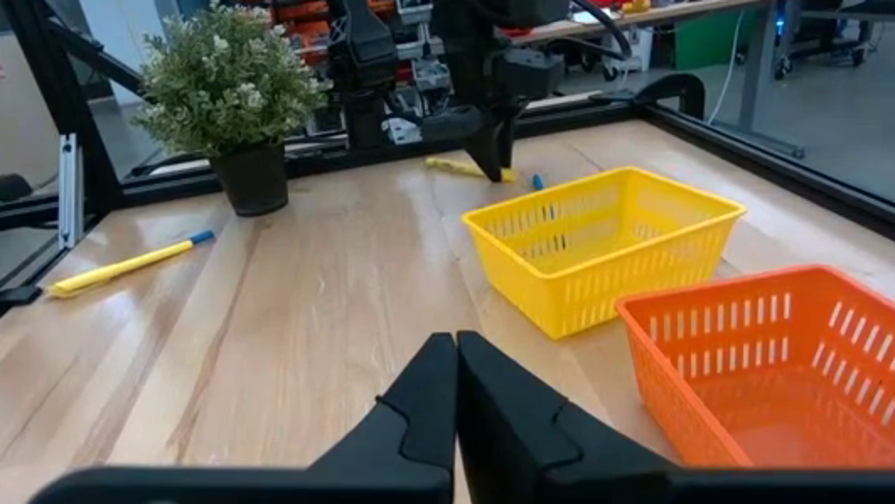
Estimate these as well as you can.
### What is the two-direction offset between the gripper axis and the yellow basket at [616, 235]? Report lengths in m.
right: 0.163 m; down: 0.079 m

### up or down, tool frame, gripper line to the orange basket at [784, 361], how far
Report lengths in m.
down: 0.096 m

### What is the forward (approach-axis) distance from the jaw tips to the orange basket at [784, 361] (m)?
0.154 m

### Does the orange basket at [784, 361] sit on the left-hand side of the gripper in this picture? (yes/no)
no

